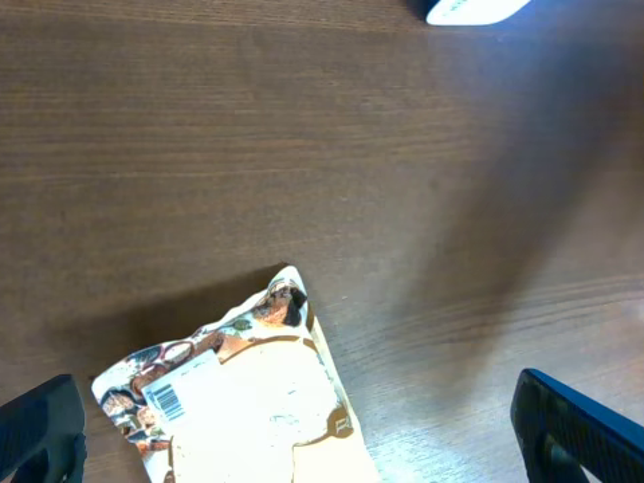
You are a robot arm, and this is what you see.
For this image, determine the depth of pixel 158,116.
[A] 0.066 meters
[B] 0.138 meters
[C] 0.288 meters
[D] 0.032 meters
C
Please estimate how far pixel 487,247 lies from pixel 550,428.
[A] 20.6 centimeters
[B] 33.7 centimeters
B
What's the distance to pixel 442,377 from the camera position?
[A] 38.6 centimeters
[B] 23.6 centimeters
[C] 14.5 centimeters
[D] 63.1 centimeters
A
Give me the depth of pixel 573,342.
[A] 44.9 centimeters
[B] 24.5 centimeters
A
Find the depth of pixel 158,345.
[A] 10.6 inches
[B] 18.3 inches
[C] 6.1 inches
A
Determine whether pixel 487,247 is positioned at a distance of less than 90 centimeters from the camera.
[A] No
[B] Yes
B
